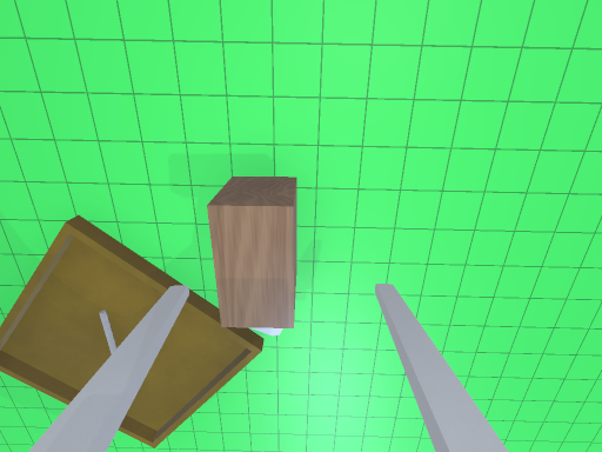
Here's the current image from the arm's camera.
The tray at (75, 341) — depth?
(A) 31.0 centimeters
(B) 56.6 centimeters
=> (A)
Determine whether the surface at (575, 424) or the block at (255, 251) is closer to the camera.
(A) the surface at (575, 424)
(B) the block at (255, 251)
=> (B)
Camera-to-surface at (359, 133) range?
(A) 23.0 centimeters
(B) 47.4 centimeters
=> (A)
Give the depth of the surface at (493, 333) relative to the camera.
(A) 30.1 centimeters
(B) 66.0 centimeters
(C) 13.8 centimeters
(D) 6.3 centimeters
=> (A)
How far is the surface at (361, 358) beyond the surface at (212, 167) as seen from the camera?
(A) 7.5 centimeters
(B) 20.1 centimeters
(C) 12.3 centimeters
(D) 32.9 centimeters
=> (A)
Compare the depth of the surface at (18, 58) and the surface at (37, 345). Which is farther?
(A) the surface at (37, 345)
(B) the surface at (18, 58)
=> (A)
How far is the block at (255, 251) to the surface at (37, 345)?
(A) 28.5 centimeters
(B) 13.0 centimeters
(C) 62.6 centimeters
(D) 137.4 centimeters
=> (A)
